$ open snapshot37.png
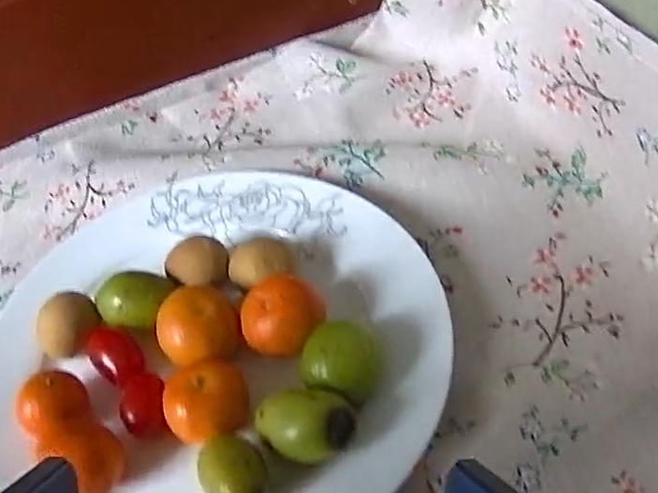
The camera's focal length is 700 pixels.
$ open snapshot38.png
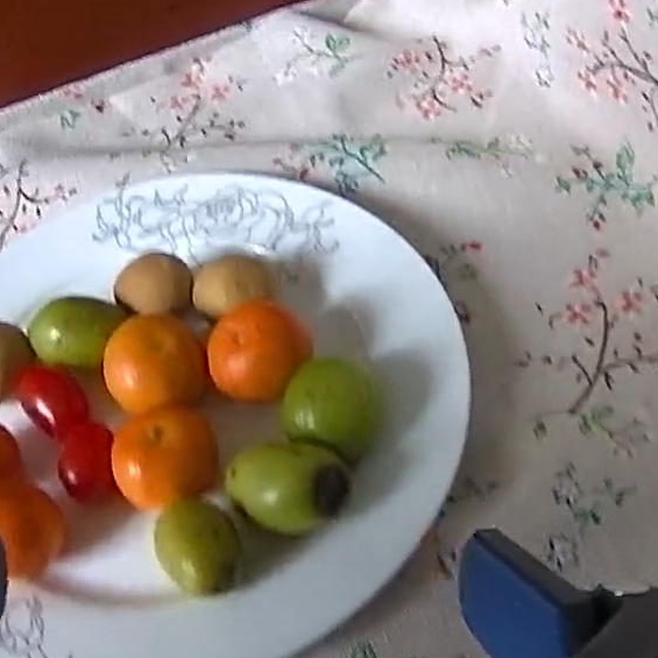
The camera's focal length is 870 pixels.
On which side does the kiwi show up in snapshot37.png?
left
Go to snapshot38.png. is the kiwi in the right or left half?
left
